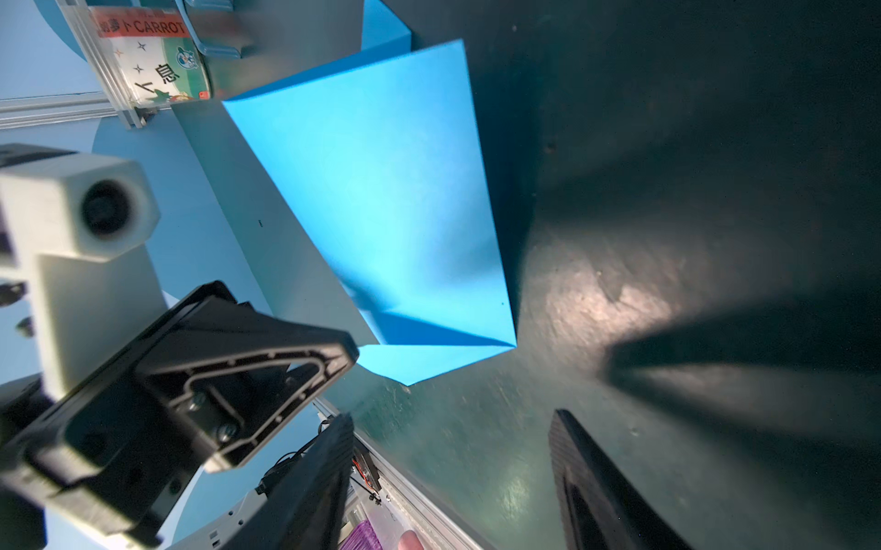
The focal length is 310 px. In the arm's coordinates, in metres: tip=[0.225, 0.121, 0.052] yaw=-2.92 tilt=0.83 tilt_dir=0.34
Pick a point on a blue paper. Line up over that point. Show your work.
Blue paper: at (362, 138)
Spot straight below the gripper: (523, 350)
Offset right in the image ≈ -0.055 m
Offset up in the image ≈ 0.070 m
Image right, in the arm's axes = (cos(yaw), sin(yaw)) = (cos(-2.92), sin(-2.92)) = (-0.976, -0.220)
Image up, in the arm's axes = (-sin(yaw), cos(yaw)) = (0.220, -0.976)
Move = offset right × image right + offset up × image up = -0.055 × (-0.976, -0.220) + 0.070 × (0.220, -0.976) = (0.069, -0.056) m
Target = tip + move = (0.225, 0.121) + (0.069, -0.056) = (0.294, 0.065) m
Distance to move = √(0.069² + (-0.056)²) = 0.089 m
Lined up before the move (within 0.02 m)? 0.089 ≥ 0.02, so no
